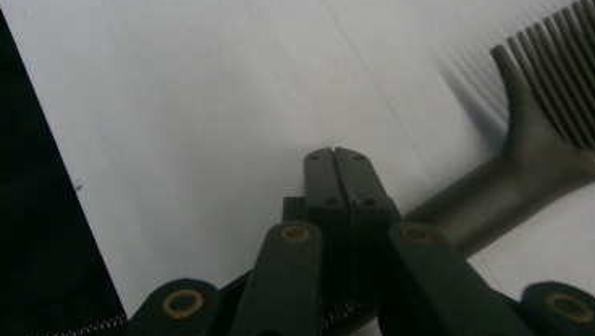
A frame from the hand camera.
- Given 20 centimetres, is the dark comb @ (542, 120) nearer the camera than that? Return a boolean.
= true
